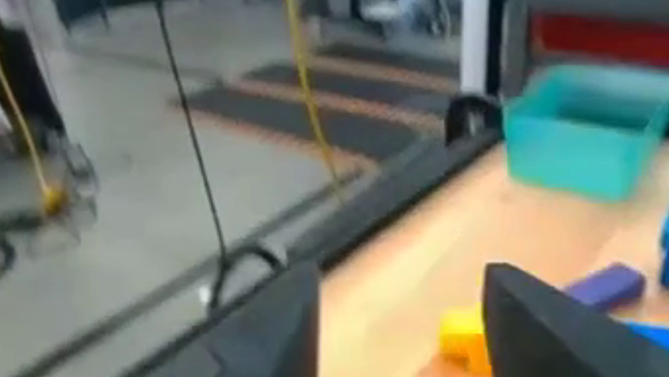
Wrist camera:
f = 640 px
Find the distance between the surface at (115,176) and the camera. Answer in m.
Roughly 2.687 meters.

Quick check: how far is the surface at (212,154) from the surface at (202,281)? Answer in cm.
Straight line: 99.2 centimeters.

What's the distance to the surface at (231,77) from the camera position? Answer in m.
Around 3.839 meters.

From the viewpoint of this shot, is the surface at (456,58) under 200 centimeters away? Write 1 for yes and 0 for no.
0

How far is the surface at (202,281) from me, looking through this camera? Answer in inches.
Looks like 77.2 inches.

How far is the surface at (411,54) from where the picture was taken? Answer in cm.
Looks like 412.7 centimeters.

